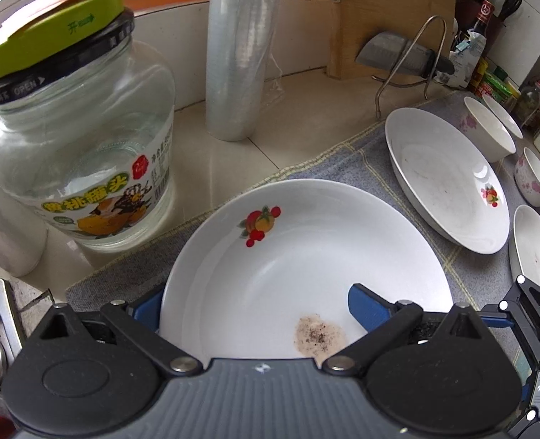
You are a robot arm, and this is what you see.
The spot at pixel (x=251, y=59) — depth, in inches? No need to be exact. Depth: 6 in.
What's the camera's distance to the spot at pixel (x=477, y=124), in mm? Close to 264 mm.
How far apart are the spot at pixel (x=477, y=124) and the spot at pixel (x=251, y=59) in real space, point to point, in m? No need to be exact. The distance is about 0.31 m.
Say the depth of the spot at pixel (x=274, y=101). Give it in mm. Maybe 268 mm.
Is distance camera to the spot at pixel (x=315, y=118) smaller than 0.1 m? No.
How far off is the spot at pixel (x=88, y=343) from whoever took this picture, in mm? It's 57 mm away.
